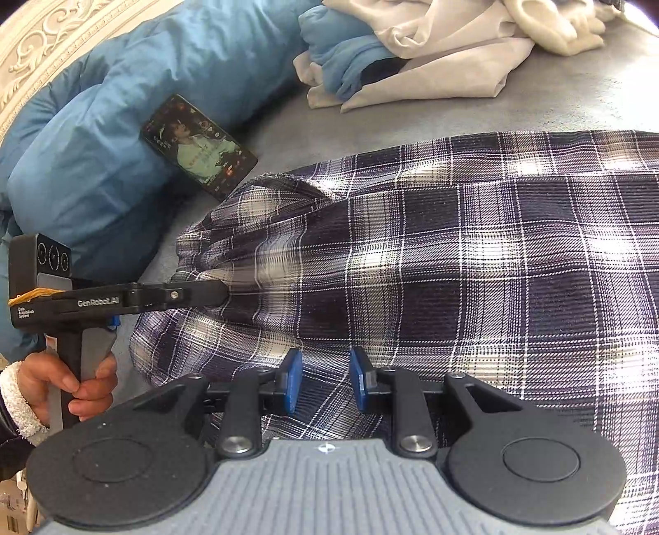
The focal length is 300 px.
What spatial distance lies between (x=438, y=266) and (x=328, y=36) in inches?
13.13

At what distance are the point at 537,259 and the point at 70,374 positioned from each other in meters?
0.312

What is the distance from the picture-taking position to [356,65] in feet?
0.851

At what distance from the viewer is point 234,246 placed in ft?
0.732

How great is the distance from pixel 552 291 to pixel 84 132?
1.604 feet

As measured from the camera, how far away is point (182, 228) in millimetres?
387

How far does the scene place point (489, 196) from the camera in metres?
0.144

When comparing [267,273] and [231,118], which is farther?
[231,118]

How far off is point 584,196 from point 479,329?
91 millimetres

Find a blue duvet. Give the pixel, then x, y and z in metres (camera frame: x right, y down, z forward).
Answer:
(102, 144), at (-0.288, -0.176, 0.287)

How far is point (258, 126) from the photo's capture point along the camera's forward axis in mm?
426

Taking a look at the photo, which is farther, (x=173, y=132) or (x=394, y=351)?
(x=173, y=132)

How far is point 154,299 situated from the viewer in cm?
18.1

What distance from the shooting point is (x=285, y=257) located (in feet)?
0.633

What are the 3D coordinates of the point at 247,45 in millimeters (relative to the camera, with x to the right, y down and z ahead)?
(-115, -340, 335)

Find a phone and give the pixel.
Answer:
(197, 152)

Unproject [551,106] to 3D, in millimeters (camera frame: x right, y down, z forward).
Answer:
(169, -132, 157)

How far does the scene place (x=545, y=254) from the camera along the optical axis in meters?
0.113
